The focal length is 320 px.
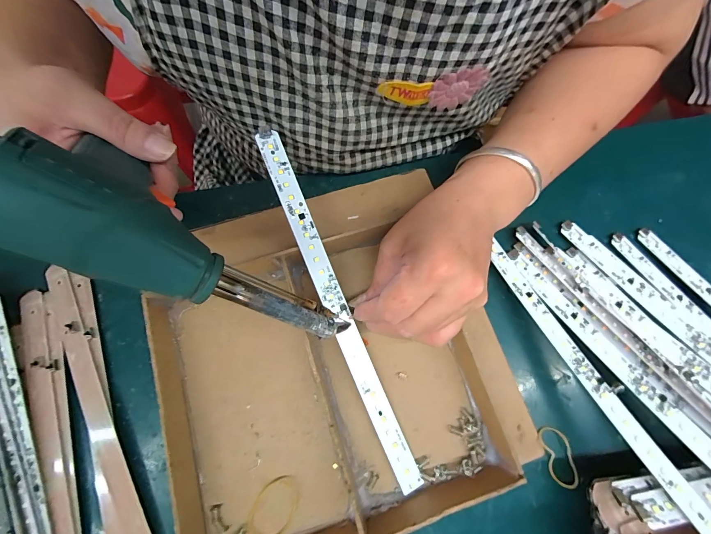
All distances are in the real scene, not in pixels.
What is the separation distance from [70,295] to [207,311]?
109 millimetres

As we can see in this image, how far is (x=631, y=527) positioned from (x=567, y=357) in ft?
0.344

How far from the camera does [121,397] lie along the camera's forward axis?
0.803ft

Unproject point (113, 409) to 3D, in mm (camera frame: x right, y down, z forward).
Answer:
(-183, 108, 241)

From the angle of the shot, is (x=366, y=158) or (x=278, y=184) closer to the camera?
(x=278, y=184)

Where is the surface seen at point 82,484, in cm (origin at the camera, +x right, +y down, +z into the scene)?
(-19.4, 15.4, 22.7)

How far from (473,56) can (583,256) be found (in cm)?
19.7

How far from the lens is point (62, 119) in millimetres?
168

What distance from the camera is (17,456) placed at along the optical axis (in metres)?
0.220

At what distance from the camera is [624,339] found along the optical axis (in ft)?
0.805

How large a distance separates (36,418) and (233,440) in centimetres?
14.0

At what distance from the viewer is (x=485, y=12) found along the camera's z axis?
168mm

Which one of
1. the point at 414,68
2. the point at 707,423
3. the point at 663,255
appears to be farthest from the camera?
the point at 663,255

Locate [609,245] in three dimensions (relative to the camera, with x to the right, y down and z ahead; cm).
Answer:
(22.9, -1.9, 28.8)

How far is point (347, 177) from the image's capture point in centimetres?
30.2

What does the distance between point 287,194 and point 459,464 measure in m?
0.239

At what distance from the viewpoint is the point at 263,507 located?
227 millimetres

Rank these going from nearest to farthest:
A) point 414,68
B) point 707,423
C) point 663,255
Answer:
point 414,68
point 707,423
point 663,255

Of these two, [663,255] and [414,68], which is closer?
[414,68]

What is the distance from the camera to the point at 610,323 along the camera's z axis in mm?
250

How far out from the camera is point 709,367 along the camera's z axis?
0.239 m

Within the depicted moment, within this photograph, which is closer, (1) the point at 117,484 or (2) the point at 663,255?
(1) the point at 117,484

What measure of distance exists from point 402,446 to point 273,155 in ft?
0.777
